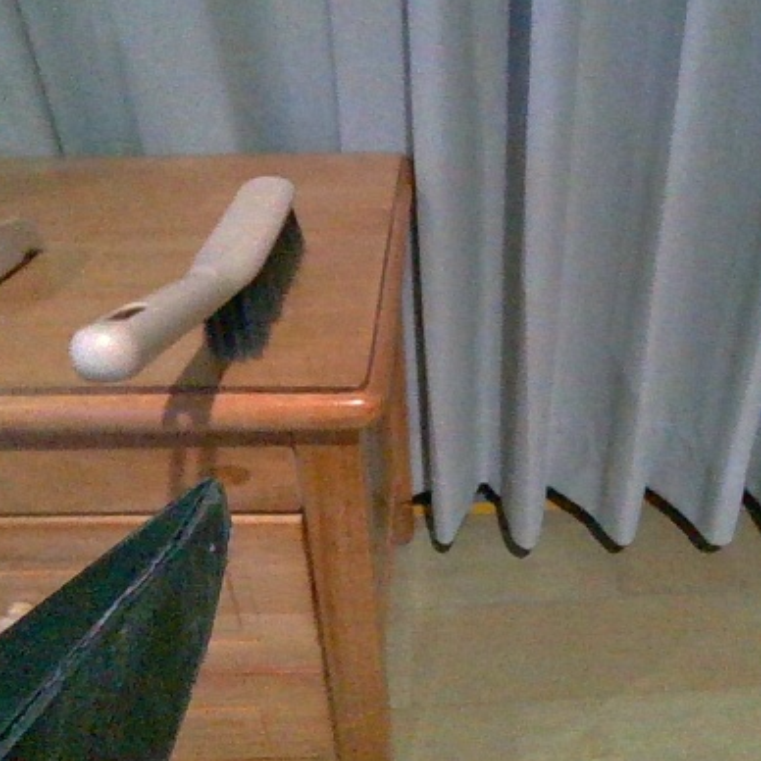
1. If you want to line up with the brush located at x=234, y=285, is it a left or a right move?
left
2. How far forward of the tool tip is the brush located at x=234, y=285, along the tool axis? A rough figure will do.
about 29 centimetres
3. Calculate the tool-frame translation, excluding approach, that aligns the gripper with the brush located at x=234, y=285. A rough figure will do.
14 centimetres to the left, then 11 centimetres down
